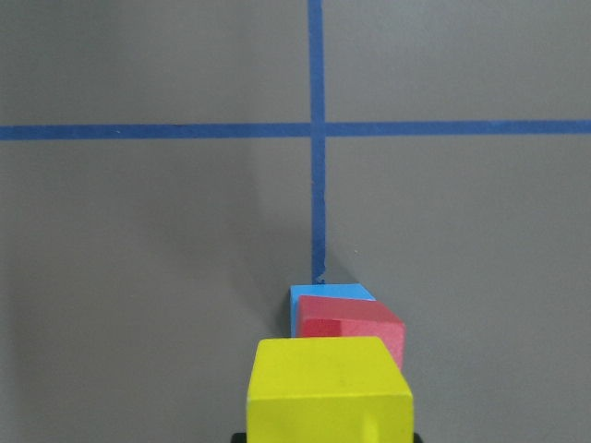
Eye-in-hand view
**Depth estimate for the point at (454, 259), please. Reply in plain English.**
The point at (454, 259) lies at roughly 0.289 m from the camera.

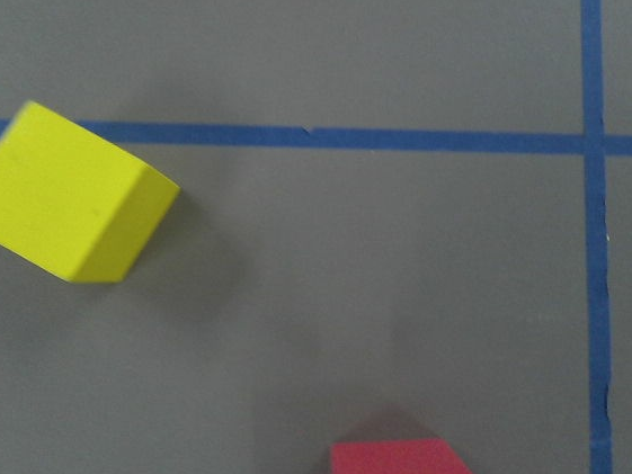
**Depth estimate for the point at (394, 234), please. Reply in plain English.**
The point at (394, 234) lies at roughly 0.233 m from the camera.

